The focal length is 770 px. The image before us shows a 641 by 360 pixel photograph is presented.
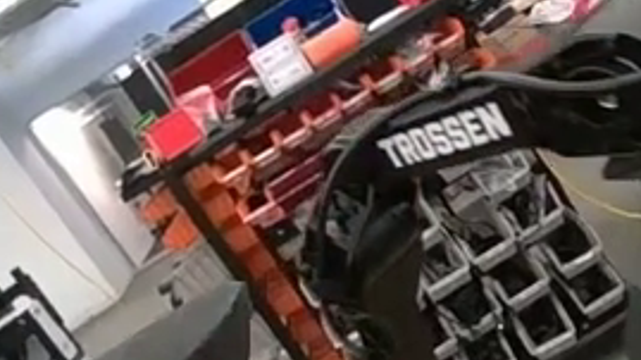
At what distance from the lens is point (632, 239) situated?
2696mm

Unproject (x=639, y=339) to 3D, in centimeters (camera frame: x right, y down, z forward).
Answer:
(4.2, 2.1, 9.9)

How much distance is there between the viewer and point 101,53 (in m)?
4.998

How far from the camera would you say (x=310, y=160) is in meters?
2.260

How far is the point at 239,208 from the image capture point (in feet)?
7.747

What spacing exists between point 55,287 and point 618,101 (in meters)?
5.324

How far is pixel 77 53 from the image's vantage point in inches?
196.70

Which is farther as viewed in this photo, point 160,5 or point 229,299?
point 160,5

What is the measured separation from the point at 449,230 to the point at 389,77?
1.556 feet

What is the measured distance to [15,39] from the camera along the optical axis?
4982 millimetres

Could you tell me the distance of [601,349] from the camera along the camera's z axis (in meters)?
2.237

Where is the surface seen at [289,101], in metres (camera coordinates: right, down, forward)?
(-0.083, -0.220, 2.167)

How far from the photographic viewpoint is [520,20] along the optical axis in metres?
2.596

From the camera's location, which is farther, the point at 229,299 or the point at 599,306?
the point at 599,306

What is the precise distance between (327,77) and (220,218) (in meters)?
0.625

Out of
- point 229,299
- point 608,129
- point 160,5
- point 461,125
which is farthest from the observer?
point 160,5

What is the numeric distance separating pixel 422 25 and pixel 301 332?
1092mm

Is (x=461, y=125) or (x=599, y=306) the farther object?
(x=599, y=306)

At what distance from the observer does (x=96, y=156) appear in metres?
5.203

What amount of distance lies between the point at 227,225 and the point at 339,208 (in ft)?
6.591

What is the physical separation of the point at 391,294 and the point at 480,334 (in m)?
1.793

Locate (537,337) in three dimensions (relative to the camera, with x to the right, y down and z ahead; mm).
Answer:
(646, 466, 2252)

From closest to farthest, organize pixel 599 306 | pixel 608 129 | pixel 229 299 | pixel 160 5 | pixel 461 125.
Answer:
1. pixel 229 299
2. pixel 608 129
3. pixel 461 125
4. pixel 599 306
5. pixel 160 5
